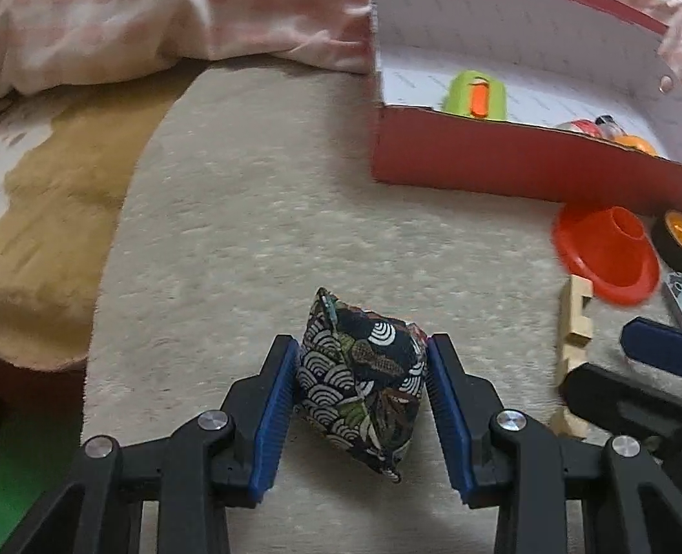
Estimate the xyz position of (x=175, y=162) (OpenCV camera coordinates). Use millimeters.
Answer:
(-92, -61, 198)

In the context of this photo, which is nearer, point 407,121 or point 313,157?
point 407,121

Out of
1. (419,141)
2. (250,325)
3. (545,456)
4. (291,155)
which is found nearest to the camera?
(545,456)

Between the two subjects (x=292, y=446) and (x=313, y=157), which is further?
(x=313, y=157)

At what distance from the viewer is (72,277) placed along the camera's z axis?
180 millimetres

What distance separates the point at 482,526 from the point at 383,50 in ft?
1.018

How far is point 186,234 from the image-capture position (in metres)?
0.171

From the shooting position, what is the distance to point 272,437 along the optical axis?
8.7 centimetres

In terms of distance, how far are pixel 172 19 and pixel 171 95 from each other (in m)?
0.059

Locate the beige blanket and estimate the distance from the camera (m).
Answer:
(255, 210), 0.181 m

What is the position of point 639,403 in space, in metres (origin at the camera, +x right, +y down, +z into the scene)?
(0.086, 0.040, 0.087)

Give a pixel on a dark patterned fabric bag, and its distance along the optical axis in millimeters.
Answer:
(361, 390), 96 millimeters

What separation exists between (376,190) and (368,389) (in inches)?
4.80

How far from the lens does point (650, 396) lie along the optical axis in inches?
3.30

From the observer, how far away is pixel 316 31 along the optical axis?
261 mm

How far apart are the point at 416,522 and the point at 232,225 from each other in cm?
14.3

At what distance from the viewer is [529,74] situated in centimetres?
27.7

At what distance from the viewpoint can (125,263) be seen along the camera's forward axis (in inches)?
6.48

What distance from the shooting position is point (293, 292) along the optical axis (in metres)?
0.157
